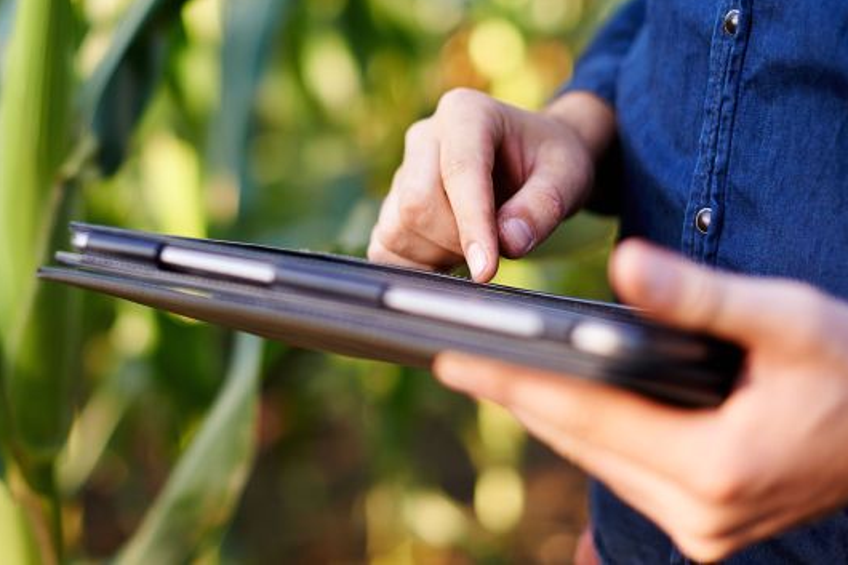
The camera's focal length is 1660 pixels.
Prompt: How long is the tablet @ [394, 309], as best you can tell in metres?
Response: 0.226 metres

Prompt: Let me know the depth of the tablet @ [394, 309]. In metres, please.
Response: 0.539 metres

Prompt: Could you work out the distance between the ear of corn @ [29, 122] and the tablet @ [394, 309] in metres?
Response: 0.334 metres

